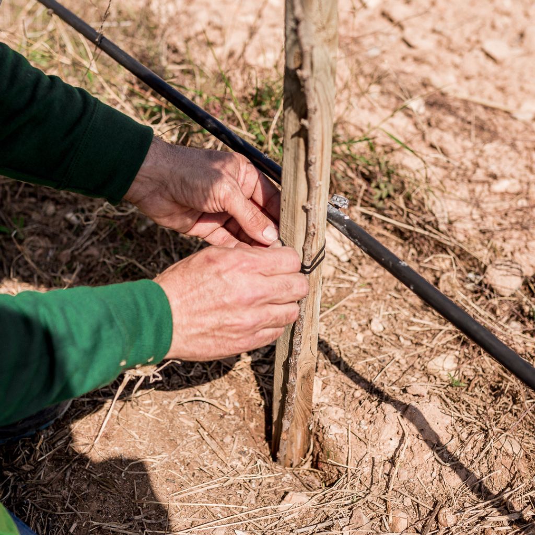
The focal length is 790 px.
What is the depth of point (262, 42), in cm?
129.9
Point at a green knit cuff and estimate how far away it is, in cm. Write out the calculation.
Position in the image: (108, 154)
Endpoints: (87, 194), (128, 117)
Size in pixels = sqrt((128 - 87)**2 + (194 - 117)**2) = 87 px
Physical size ~ 8.4 cm
Distance from the camera = focal length * physical size / size in pixels = 790 * 8.4 / 87 = 76.3 cm
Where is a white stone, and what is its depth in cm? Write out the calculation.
Position in the image: (504, 277)
Endpoints: (485, 272), (522, 281)
Size in pixels = sqrt((522 - 485)**2 + (281 - 272)**2) = 38 px
Physical size ~ 4.9 cm
Distance from the camera = focal length * physical size / size in pixels = 790 * 4.9 / 38 = 101.9 cm
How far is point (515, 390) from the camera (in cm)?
88.4
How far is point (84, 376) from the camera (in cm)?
62.2
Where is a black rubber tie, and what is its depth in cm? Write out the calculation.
Position in the image: (314, 262)
Endpoints: (304, 274), (325, 242)
Size in pixels = sqrt((325 - 304)**2 + (274 - 242)**2) = 38 px
Physical size ~ 3.4 cm
Distance from the camera = focal length * physical size / size in pixels = 790 * 3.4 / 38 = 70.7 cm
